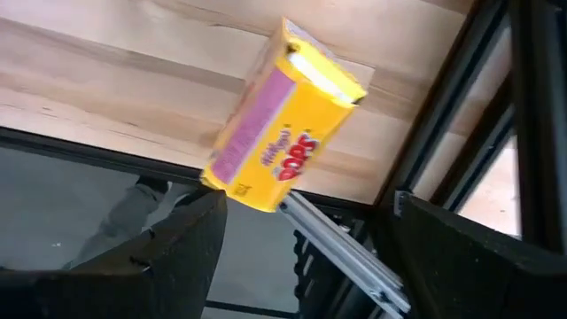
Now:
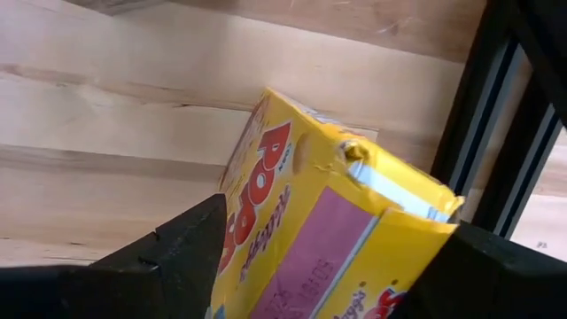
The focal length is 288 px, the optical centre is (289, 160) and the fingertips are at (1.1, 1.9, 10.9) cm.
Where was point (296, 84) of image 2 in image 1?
[309, 18]
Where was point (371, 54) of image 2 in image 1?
out of view
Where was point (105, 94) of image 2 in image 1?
[159, 8]
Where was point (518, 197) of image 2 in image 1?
[493, 147]
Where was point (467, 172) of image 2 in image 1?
[445, 115]
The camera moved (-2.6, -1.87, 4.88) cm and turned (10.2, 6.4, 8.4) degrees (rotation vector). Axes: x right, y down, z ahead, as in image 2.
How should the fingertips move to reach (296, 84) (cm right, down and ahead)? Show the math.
In image 1: (309, 18)
Lens distortion: small
With the camera's turn undone = (309, 18) rotated by (-10.2, -6.4, -8.4) degrees = (261, 78)
Shift in x = 261 - 296 = -35 px
Pixels from centre = 261 - 289 = -28 px
Depth = (focal length · move right - pixels from centre · move ahead) / shift = (288 · (-2.6) - (-28) · 4.88) / (-35) = (-748.8 - (-136.64)) / (-35) = -612.16 / (-35) = 17.5 cm
Right of the camera = (x - centre x) · depth / focal length = (296 - 289) · 17.5 / 288 = 0.4 cm
Down from the camera = (y - centre y) · depth / focal length = (84 - 160) · 17.5 / 288 = -4.6 cm
From the fingertips = (right, down, depth) - fingertips = (0.4, -4.6, 17.5) - (1.1, 1.9, 10.9) = (-0.7, -6.5, 6.6) cm
Would the fingertips close on that exact spot? no
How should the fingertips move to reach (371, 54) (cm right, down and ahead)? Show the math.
In image 1: out of view, so can't triangulate
Estimated depth ≈ 17.5 cm
Right of the camera = (x - centre x) · depth / focal length = (371 - 289) · 17.5 / 288 = 5.0 cm
Down from the camera = (y - centre y) · depth / focal length = (54 - 160) · 17.5 / 288 = -6.4 cm
From the fingertips = (right, down, depth) - fingertips = (5.0, -6.4, 17.5) - (1.1, 1.9, 10.9) = (3.9, -8.3, 6.6) cm
Would the fingertips close on that exact spot? no
